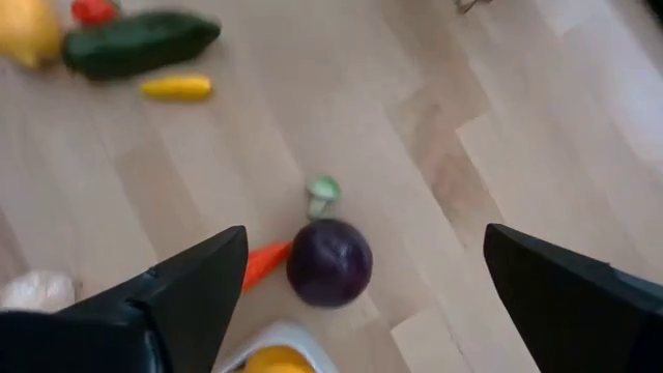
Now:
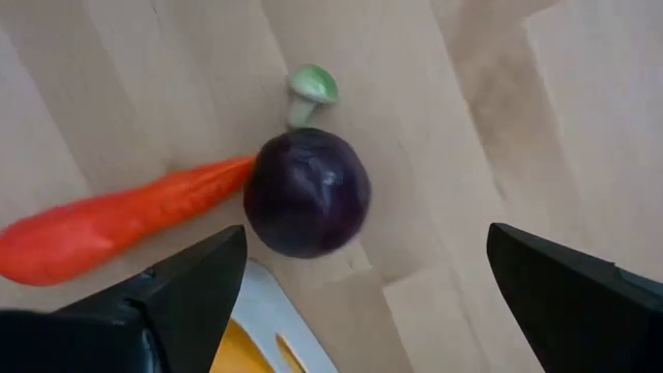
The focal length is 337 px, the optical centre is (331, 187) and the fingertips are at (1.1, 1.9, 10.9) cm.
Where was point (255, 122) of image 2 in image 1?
[286, 217]
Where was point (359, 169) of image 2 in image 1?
[363, 242]
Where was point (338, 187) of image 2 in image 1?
[351, 255]
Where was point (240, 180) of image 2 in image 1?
[283, 256]
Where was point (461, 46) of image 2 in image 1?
[419, 151]
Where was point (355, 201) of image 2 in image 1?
[363, 264]
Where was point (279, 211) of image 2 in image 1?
[311, 276]
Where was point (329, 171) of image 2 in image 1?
[344, 244]
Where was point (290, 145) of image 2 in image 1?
[316, 230]
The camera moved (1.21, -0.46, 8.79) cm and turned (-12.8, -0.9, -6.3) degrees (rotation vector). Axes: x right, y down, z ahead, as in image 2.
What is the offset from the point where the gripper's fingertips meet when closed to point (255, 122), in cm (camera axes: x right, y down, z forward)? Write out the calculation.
Match in image 1: (286, 217)
Lens distortion: small
Corrected for the turn = (286, 217) rotated by (12.8, 0.9, 6.3) degrees = (292, 137)
Parallax in x = 292 − 255 = 37 px
Pixels from centre = 292 − 331 = -39 px
Depth = (focal length × move right − pixels from centre × move ahead) / parallax = (337 × 1.21 − (-39) × 8.79) / 37 = (407.77 − (-342.81)) / 37 = 750.58 / 37 = 20.3 cm
Right of the camera = (x − centre x) × depth / focal length = (255 − 331) × 20.3 / 337 = -4.6 cm
Down from the camera = (y − centre y) × depth / focal length = (122 − 187) × 20.3 / 337 = -3.9 cm
From the fingertips = (right, down, depth) − fingertips = (-4.6, -3.9, 20.3) − (1.1, 1.9, 10.9) = (-5.7, -5.8, 9.4) cm
Between the fingers? no
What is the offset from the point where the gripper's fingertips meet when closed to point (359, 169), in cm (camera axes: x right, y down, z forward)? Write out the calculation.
Match in image 1: (363, 242)
Lens distortion: small
Corrected for the turn = (363, 242) rotated by (12.8, 0.9, 6.3) degrees = (366, 170)
Parallax in x = 366 − 359 = 7 px, too small to triangulate
Depth ≈ 17.0 cm
Right of the camera = (x − centre x) × depth / focal length = (359 − 331) × 17.0 / 337 = 1.4 cm
Down from the camera = (y − centre y) × depth / focal length = (169 − 187) × 17.0 / 337 = -0.9 cm
From the fingertips = (right, down, depth) − fingertips = (1.4, -0.9, 17.0) − (1.1, 1.9, 10.9) = (0.3, -2.8, 6.1) cm
Between the fingers? no
